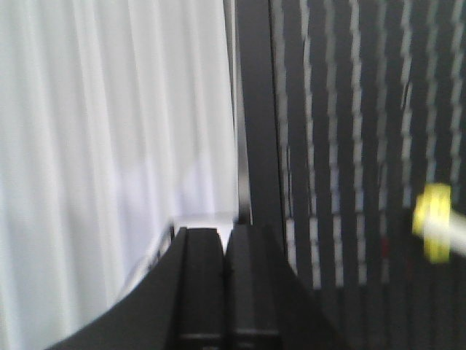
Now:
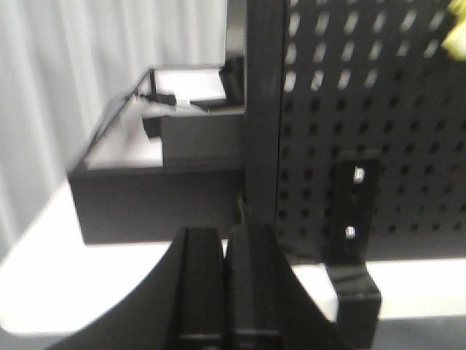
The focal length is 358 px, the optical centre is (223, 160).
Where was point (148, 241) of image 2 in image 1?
out of view
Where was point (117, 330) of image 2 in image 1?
on the gripper
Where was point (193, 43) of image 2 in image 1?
[209, 190]
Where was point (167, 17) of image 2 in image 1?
[186, 170]
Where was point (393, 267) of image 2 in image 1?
out of view
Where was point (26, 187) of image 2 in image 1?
[42, 343]
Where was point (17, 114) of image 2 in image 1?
[42, 266]
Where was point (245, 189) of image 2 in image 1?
out of view
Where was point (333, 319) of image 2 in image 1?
out of view
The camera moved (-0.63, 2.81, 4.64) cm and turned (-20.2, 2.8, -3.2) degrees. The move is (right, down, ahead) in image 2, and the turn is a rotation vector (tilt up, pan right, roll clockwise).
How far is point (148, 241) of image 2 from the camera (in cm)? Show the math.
In image 1: out of view, so can't triangulate
Depth ≈ 30.1 cm
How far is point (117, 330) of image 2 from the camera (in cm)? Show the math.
In image 1: it moves with the camera, so can't triangulate
Depth ≈ 6.5 cm
